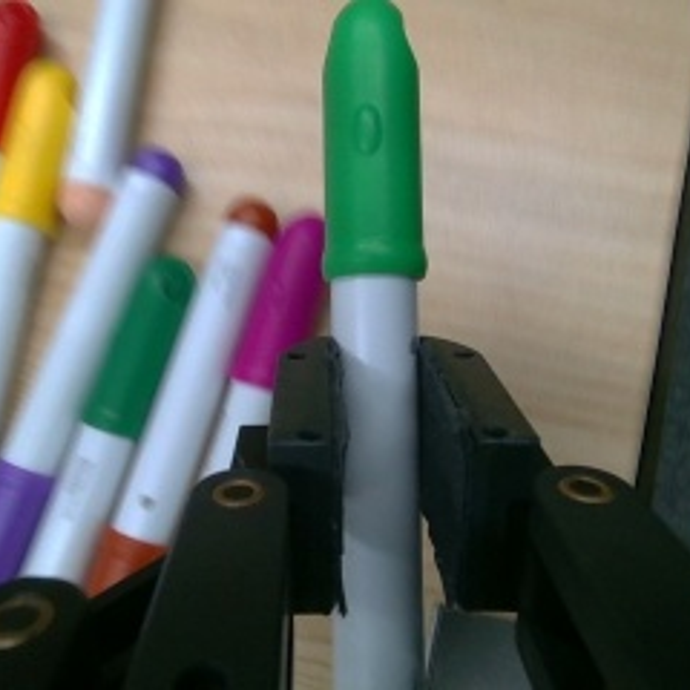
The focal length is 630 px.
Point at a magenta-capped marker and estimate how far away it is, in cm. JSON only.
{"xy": [286, 309], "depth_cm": 15.8}
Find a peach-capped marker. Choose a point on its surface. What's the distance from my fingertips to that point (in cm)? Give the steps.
Where the fingertips would meet: at (373, 381), depth ≈ 11.2 cm
Peach-capped marker: at (139, 530), depth ≈ 14.8 cm
Ahead = object depth − fingertip depth = 14.8 − 11.2 = 3.6 cm
Right of the fingertips ≈ -5.3 cm
Down from the fingertips ≈ 3.8 cm
Distance = √(ahead² + right² + down²) = √(3.6² + (-5.3)² + 3.8²) = 7.4 cm
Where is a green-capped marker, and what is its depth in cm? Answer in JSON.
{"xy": [372, 145], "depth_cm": 9.3}
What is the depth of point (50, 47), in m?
0.189
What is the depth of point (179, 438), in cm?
15.3
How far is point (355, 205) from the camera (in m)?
0.094
